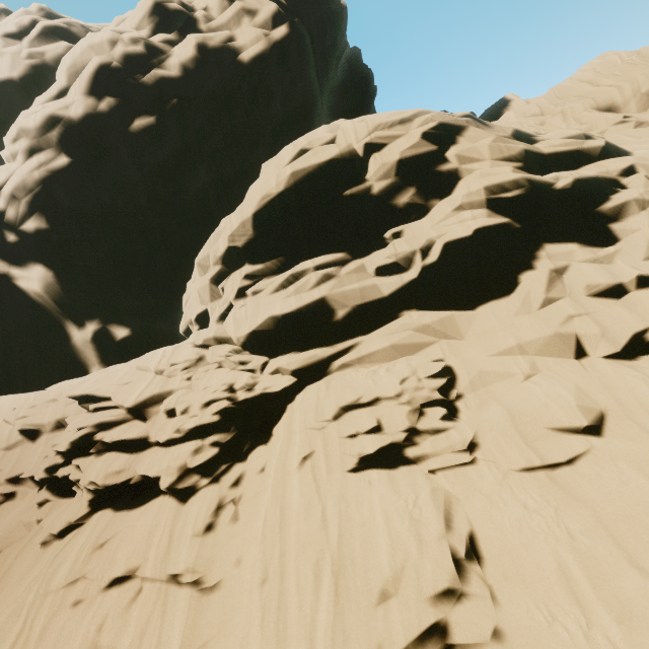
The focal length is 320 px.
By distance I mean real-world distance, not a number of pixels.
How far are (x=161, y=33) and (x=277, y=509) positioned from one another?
3839cm

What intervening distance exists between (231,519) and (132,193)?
27784 millimetres

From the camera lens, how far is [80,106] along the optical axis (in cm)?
2491

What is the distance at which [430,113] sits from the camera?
14734mm

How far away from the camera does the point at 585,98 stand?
73.3 ft

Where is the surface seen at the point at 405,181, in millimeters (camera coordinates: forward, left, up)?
(14352, -3565, 6346)

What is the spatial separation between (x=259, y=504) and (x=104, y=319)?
20.6 metres

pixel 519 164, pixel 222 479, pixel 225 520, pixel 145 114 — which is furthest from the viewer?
pixel 145 114

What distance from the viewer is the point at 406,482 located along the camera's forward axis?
855 cm

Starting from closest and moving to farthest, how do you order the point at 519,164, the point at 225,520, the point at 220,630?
the point at 220,630 < the point at 225,520 < the point at 519,164

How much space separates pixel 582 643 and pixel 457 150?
15375 mm

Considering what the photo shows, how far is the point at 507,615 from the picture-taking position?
591cm

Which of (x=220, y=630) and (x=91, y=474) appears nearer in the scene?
(x=220, y=630)

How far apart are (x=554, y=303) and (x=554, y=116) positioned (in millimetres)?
20337

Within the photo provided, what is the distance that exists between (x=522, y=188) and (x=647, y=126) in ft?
51.1

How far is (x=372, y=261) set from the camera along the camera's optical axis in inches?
544

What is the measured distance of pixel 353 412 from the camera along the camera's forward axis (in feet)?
34.5

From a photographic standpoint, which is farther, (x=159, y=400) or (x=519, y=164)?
(x=519, y=164)

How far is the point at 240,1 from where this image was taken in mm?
28797

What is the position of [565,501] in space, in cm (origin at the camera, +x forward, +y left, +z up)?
(742, -551, -405)

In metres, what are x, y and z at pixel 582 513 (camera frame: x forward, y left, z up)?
(7.07, -5.63, -4.12)

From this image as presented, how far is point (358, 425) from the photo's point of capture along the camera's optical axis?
32.5 ft

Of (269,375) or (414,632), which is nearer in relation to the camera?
(414,632)
